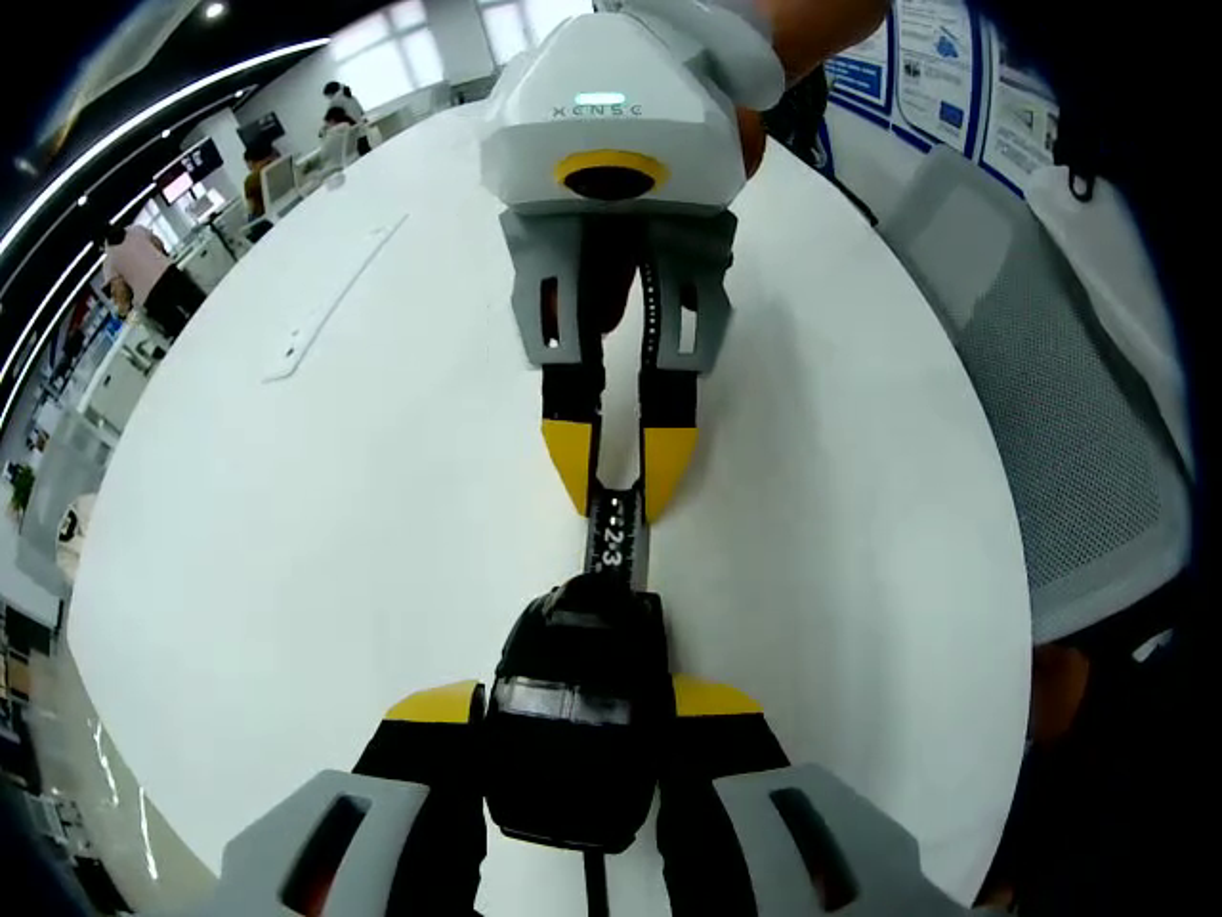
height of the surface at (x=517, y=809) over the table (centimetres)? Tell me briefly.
It's 8.5cm up.

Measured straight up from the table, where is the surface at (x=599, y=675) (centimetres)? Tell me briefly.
It's 8.6cm up.

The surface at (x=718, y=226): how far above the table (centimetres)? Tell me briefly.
Its height is 10.8cm.

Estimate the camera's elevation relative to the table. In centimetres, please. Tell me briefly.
It's 17.8cm up.

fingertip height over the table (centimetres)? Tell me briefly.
I'd estimate 4.9cm.

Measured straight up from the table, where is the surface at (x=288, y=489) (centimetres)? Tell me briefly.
Its height is 0.0cm.

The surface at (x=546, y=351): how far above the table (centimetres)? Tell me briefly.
Its height is 7.1cm.

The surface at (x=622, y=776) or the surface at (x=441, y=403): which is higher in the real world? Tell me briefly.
The surface at (x=622, y=776) is higher.

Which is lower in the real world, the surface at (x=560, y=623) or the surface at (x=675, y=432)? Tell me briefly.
The surface at (x=675, y=432) is lower.

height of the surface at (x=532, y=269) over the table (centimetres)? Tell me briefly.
Its height is 9.6cm.

